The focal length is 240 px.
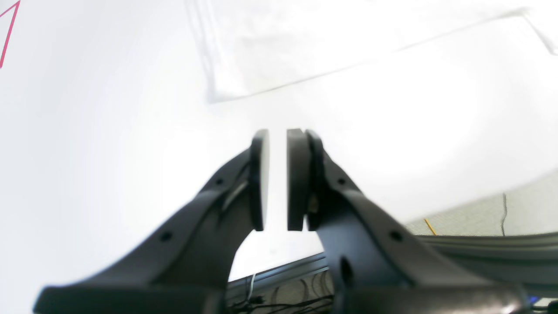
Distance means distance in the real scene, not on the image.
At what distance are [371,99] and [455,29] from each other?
14.7cm

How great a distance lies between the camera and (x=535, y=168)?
0.805 feet

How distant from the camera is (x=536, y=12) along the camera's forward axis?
0.941 ft

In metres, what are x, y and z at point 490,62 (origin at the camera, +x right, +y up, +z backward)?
(0.249, 0.117, -0.281)

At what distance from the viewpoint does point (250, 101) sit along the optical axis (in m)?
0.279

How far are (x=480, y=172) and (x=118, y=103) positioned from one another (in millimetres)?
417

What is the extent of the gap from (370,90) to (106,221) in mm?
329

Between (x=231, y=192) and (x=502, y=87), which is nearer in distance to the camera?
(x=231, y=192)

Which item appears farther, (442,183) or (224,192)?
(442,183)

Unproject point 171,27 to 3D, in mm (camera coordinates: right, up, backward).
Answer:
(-152, 179, -319)

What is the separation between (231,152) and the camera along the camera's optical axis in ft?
0.854

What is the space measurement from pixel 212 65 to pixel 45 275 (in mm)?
296

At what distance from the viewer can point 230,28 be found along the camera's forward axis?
1.010 feet

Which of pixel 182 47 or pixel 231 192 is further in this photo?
pixel 182 47

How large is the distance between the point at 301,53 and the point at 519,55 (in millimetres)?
270

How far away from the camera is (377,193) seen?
0.790ft

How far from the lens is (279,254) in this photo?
8.96 inches

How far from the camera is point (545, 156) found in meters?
0.250

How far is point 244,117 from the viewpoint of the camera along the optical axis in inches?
10.76

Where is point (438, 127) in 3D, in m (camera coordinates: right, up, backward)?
(0.171, 0.035, -0.260)

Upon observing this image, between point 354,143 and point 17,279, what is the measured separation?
1.297ft
